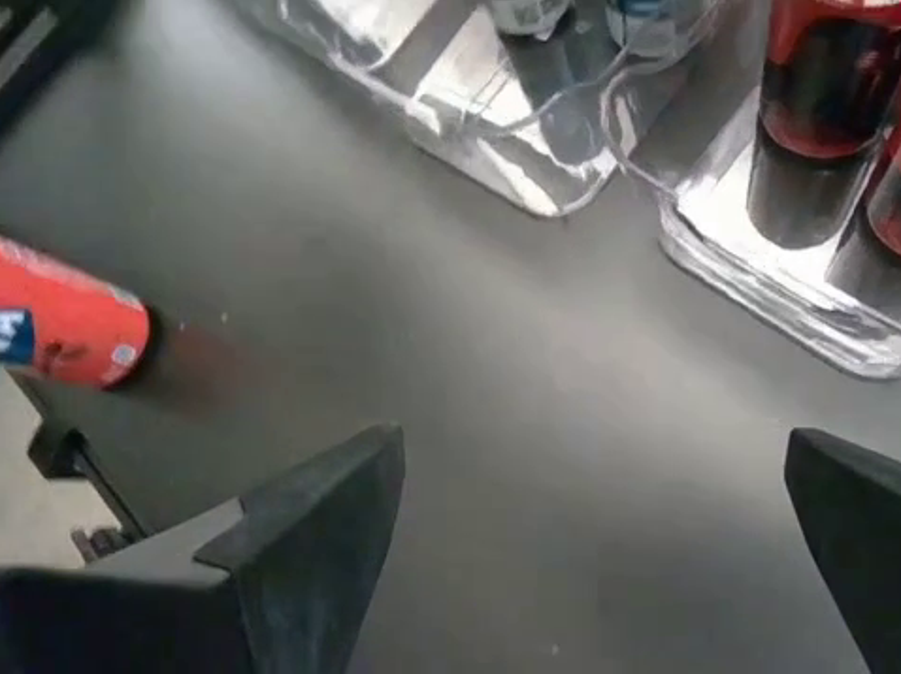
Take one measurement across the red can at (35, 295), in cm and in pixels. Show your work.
Physical span ≈ 6.3 cm
Edges: (5, 365), (53, 258)
Span in pixels = √((53 − 5)² + (365 − 258)²) = 117 px
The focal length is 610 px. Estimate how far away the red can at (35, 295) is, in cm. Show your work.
Depth = focal length × physical span ÷ span in pixels = 610 × 6.3 ÷ 117 = 32.8 cm
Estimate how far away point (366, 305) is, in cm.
36.6
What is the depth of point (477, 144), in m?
0.38
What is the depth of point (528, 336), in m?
0.33
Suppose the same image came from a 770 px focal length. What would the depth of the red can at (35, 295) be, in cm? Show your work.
Depth = focal length × physical span ÷ span in pixels = 770 × 6.3 ÷ 117 = 41.5 cm
